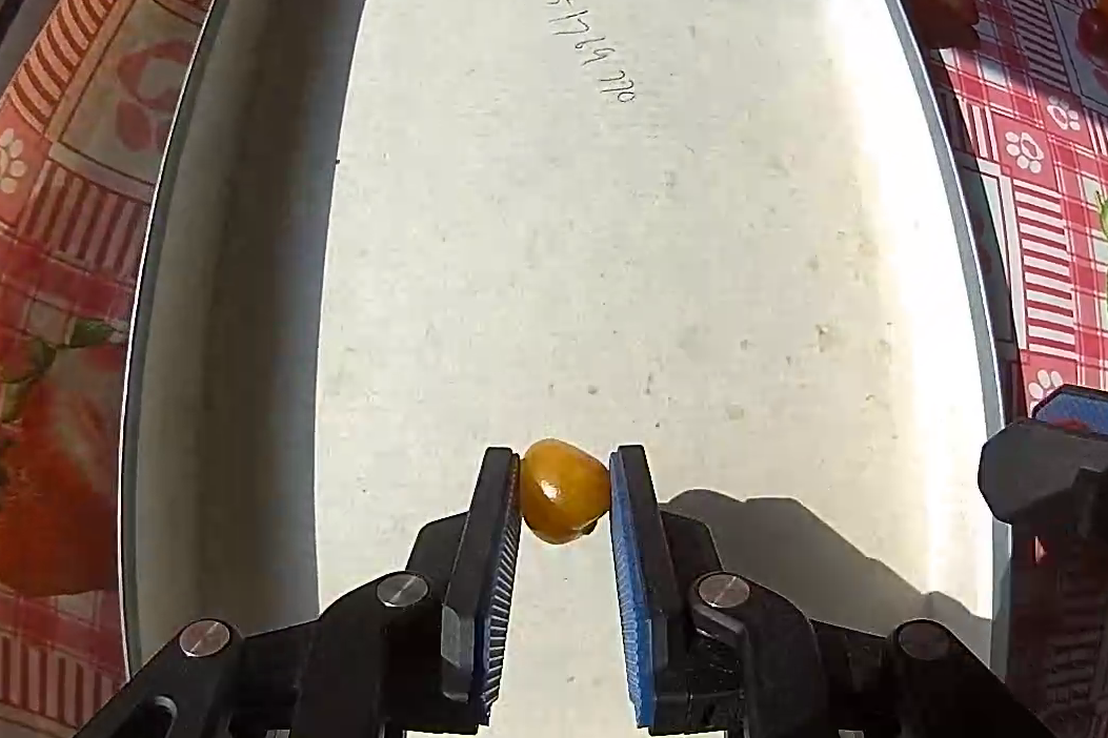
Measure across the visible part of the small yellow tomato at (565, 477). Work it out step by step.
True size ≈ 1.9 cm
Edge pixels: (565, 442), (565, 544)
Apparent size = 544 - 442 = 102 px
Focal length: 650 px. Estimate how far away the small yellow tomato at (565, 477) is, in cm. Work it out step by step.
Depth = focal length * true size / apparent size = 650 * 1.9 / 102 = 12.1 cm
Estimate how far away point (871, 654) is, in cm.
6.7
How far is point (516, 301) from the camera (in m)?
0.170
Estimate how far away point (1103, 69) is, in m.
0.216
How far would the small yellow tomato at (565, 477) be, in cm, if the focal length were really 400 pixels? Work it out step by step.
Depth = focal length * true size / apparent size = 400 * 1.9 / 102 = 7.5 cm
